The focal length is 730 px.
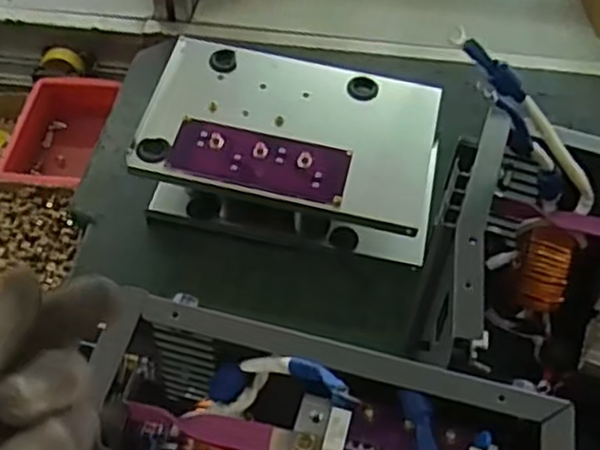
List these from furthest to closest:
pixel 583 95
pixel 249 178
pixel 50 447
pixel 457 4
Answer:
1. pixel 457 4
2. pixel 583 95
3. pixel 249 178
4. pixel 50 447

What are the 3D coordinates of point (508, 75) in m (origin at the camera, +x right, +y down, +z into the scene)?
(0.114, -0.082, 0.407)

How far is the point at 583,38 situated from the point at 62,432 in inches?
26.70

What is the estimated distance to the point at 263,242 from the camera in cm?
59.5

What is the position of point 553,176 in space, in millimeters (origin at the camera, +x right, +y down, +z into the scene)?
(155, -30, 457)

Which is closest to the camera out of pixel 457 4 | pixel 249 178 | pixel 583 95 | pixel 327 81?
pixel 249 178

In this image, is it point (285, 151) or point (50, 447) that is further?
point (285, 151)

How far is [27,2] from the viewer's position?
81.3cm

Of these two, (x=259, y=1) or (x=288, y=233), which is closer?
(x=288, y=233)

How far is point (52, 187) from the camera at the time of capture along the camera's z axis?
672 mm

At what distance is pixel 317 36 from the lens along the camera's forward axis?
2.539 ft

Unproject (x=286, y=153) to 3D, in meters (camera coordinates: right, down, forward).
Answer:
(-0.011, -0.056, 0.569)

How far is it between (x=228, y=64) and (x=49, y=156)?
248 mm

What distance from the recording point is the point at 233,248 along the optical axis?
1.947ft

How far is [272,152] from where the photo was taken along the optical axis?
1.865 feet

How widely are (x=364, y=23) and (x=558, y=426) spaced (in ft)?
1.814

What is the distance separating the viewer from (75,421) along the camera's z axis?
10.74 inches

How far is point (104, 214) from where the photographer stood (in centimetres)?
60.5

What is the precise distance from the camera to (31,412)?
0.258 m

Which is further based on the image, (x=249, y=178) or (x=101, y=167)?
(x=101, y=167)

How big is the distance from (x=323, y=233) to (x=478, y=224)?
0.194 metres

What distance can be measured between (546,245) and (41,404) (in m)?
0.348

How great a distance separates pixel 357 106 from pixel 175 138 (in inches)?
5.94
